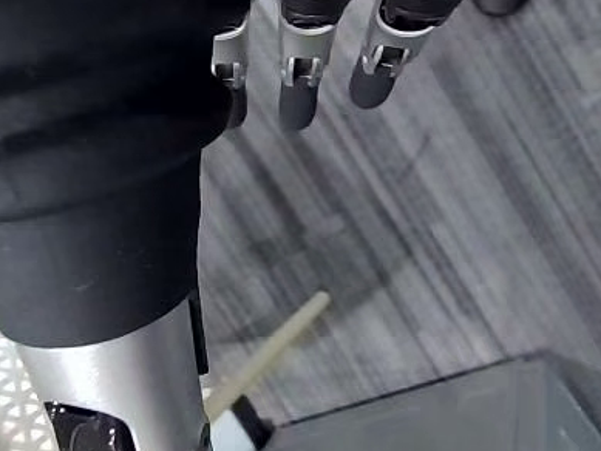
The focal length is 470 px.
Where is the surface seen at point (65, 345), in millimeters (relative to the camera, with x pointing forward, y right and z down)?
(60, -32, 17)

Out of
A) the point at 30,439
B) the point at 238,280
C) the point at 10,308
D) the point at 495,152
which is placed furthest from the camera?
the point at 238,280

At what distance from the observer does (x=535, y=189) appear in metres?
0.62

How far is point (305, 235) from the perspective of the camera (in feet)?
2.46

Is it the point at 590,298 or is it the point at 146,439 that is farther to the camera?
the point at 590,298

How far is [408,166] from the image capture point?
2.172ft

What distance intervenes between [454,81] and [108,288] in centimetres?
61.8

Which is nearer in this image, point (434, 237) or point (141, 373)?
point (141, 373)

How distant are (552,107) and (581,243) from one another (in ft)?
0.55

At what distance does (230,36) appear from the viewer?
0.474 feet

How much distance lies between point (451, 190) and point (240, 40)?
1.786 feet

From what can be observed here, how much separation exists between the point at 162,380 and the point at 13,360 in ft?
0.97

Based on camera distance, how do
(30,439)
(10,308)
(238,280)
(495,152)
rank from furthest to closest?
(238,280), (495,152), (30,439), (10,308)

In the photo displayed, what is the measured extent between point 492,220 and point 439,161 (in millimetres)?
100

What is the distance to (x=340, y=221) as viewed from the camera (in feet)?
2.36

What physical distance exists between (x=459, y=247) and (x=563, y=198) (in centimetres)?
12.9

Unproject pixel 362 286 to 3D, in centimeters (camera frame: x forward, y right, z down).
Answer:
(74.2, 9.1, 9.4)

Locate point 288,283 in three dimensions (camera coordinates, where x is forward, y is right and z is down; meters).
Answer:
(0.788, -0.023, 0.097)

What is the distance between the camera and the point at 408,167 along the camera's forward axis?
66.3 centimetres

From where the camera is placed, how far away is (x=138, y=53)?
52mm

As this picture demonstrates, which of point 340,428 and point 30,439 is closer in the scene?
point 30,439

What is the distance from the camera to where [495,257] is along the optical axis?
66.2cm

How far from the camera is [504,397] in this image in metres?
0.62
